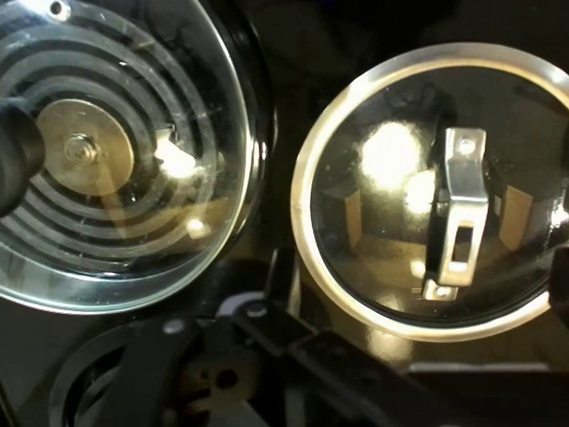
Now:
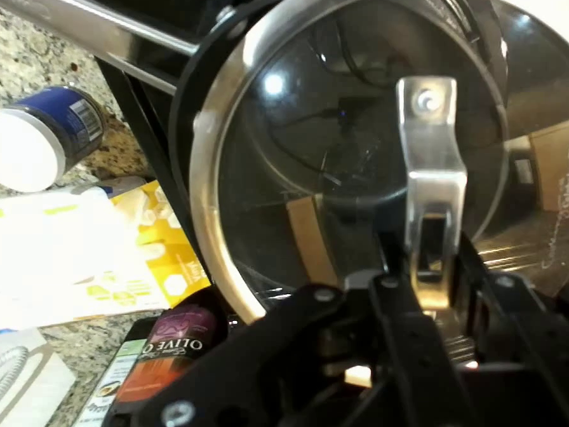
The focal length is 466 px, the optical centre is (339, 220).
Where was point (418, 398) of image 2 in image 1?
on the gripper
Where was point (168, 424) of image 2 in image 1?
on the gripper
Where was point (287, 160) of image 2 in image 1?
out of view
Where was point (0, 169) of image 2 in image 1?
out of view
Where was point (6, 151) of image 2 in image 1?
out of view
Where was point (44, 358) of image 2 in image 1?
out of view
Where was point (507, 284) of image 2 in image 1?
on the gripper
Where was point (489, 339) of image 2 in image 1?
on the gripper
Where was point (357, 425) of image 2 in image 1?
on the gripper
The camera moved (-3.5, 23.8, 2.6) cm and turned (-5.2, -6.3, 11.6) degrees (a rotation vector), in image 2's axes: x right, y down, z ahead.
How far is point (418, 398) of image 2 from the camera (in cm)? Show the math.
Match in image 1: it moves with the camera, so can't triangulate
Depth by eye ≈ 7.6 cm
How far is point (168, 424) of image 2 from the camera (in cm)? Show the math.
Match in image 1: it moves with the camera, so can't triangulate
Depth by eye ≈ 7.9 cm
